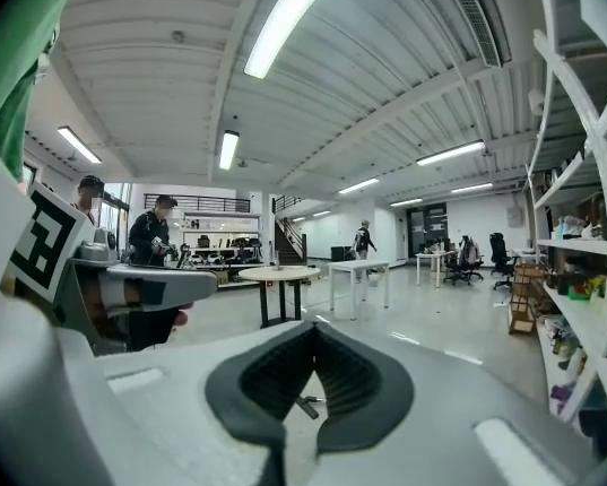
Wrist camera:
How far is point [360, 206] from where the picture was taken? In metres, please.
Point [360, 206] has a depth from the camera of 5.39 m.
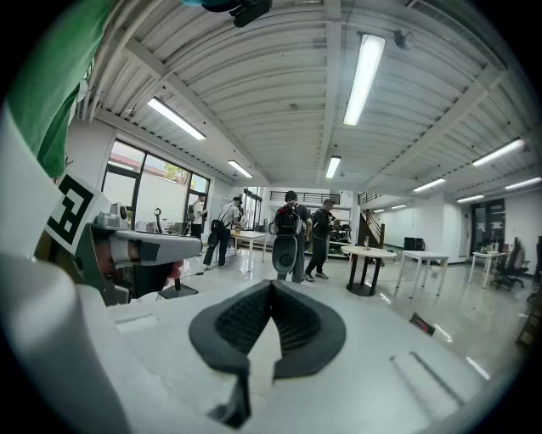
How far is point [262, 205] from where the picture was taken? In metres, please.
Point [262, 205] has a depth from the camera of 5.43 m.
